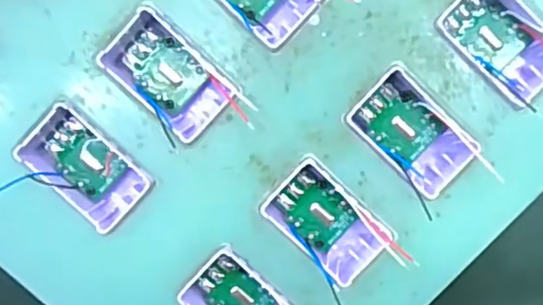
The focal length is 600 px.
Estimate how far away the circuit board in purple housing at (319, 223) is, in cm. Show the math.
Edges: (282, 182), (369, 266)
Real span ≈ 3.2 cm
Span in the image = √((369 - 282)² + (266 - 182)²) = 121 px
Depth = focal length · real span / span in the image = 600 · 3.2 / 121 = 15.9 cm
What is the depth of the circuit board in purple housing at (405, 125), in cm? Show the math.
Edges: (370, 91), (456, 177)
Real span ≈ 3.2 cm
Span in the image = √((456 - 370)² + (177 - 91)²) = 122 px
Depth = focal length · real span / span in the image = 600 · 3.2 / 122 = 15.7 cm
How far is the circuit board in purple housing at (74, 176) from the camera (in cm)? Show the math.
Edges: (34, 127), (129, 212)
Real span ≈ 3.4 cm
Span in the image = √((129 - 34)² + (212 - 127)²) = 127 px
Depth = focal length · real span / span in the image = 600 · 3.4 / 127 = 16.1 cm
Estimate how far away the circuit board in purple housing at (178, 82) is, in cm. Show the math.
Edges: (122, 30), (212, 123)
Real span ≈ 3.3 cm
Span in the image = √((212 - 122)² + (123 - 30)²) = 129 px
Depth = focal length · real span / span in the image = 600 · 3.3 / 129 = 15.3 cm
